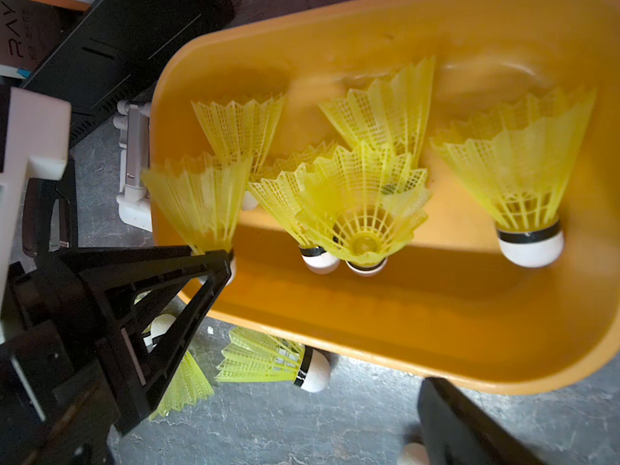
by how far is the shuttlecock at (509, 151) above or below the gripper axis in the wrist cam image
0.048m up.

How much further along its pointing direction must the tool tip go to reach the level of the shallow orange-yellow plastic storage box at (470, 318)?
0.080m.

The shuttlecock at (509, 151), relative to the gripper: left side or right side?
Right.

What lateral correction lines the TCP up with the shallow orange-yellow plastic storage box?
0.117m right.

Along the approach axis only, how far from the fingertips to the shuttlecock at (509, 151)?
0.074m.

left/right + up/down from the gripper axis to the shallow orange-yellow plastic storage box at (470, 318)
0.117m right, then 0.045m down.

